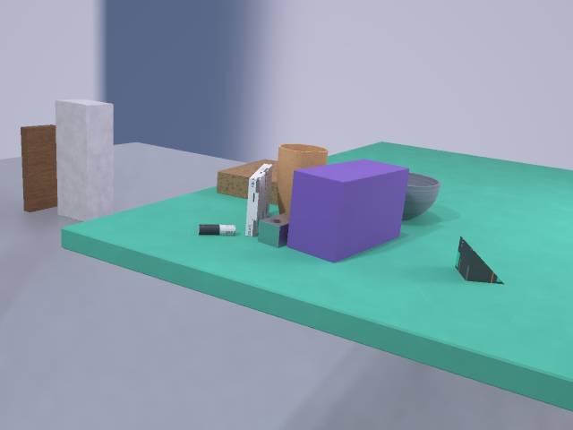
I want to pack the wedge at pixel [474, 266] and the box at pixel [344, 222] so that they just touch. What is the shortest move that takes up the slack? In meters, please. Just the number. 0.110
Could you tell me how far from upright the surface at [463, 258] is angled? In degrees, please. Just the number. 0
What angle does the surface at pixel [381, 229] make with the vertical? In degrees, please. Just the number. 0
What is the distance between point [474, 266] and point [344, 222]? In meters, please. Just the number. 0.166
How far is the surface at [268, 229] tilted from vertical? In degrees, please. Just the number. 0
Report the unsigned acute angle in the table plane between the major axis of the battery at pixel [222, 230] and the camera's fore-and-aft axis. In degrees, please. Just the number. 76
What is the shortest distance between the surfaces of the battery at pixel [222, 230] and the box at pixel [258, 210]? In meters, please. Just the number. 0.013
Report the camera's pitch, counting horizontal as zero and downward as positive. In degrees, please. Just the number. 16
